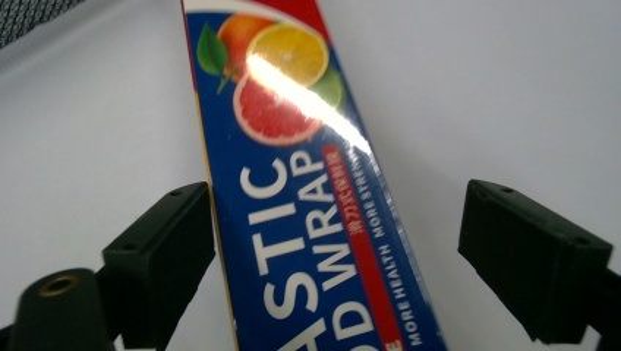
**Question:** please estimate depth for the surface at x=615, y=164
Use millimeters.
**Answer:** about 159 mm

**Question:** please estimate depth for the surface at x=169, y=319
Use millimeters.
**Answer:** about 68 mm

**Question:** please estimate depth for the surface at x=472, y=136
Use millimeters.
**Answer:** about 165 mm

